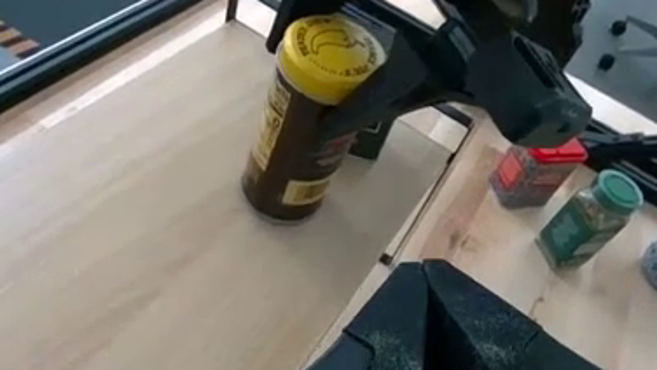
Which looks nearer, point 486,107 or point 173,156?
point 486,107

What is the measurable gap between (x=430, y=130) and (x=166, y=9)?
38.0 cm

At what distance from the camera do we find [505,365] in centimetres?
6.3

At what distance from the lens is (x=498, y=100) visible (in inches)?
7.08

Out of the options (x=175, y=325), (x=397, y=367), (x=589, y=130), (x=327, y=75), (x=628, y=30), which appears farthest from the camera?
(x=628, y=30)

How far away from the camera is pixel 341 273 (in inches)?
12.46

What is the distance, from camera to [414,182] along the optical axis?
0.375 metres

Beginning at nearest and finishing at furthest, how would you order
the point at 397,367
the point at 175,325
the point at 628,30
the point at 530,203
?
the point at 397,367, the point at 175,325, the point at 530,203, the point at 628,30

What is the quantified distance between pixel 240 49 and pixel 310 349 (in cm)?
23.3

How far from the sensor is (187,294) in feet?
0.939

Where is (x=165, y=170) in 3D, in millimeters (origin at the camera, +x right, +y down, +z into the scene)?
(-93, -9, 332)

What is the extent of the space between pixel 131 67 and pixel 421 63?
452mm

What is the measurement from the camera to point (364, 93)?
23.8 centimetres

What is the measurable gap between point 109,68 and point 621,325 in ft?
1.847

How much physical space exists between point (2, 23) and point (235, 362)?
5.768 ft

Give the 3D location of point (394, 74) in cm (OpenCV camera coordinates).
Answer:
(2.6, -4.4, 22.3)

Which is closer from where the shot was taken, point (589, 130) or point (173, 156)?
point (173, 156)

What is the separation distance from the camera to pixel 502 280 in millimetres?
529

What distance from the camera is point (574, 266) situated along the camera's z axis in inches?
21.69

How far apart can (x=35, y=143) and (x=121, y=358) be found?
13.8 centimetres

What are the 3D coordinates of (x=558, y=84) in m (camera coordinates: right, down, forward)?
(0.075, -0.033, 0.179)

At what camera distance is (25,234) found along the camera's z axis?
287 millimetres

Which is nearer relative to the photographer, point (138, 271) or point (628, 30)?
point (138, 271)
